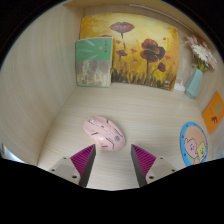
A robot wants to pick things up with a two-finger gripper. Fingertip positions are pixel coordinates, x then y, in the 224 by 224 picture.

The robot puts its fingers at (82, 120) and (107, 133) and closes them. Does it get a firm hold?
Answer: No

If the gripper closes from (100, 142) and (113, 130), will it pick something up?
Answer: No

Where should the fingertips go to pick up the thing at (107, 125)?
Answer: [[95, 147], [118, 125]]

